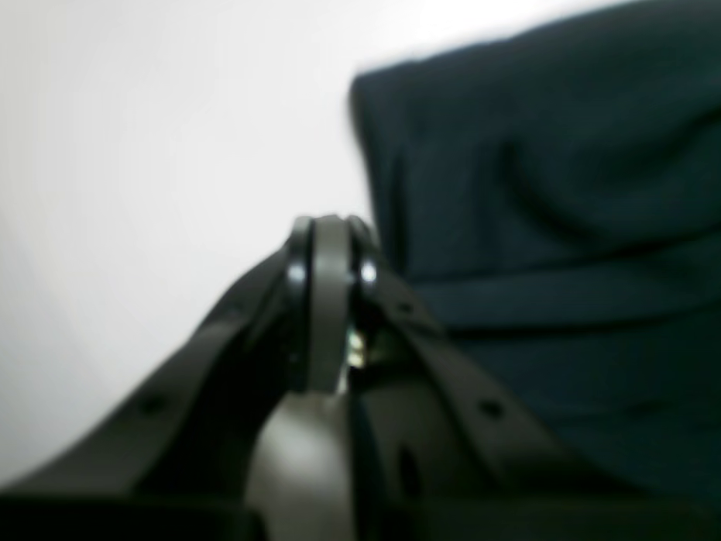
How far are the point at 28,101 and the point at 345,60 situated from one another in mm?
135

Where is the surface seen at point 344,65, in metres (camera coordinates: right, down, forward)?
(-0.006, -0.072, 0.149)

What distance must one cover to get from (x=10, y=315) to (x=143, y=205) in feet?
0.29

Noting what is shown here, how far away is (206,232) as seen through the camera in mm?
163

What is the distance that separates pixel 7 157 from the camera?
6.68 inches

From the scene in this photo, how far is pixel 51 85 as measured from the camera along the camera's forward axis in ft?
0.54

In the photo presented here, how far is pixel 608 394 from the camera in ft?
0.50

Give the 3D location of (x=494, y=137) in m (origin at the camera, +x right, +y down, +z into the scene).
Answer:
(0.044, -0.044, 0.145)

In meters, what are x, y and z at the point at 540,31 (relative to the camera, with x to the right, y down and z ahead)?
(0.057, -0.076, 0.139)

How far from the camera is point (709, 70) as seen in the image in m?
0.14

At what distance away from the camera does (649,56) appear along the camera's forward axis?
136 millimetres

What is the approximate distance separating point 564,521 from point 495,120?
0.425 ft

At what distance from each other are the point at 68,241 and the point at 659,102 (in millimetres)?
223

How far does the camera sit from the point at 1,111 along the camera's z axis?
0.550 feet

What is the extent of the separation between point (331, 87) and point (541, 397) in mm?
133

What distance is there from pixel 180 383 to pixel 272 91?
122mm

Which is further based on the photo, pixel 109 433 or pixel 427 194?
pixel 427 194

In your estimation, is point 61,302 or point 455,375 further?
point 61,302

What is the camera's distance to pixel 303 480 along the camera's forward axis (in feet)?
0.57

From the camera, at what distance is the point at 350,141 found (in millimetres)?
152

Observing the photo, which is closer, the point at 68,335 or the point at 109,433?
the point at 109,433
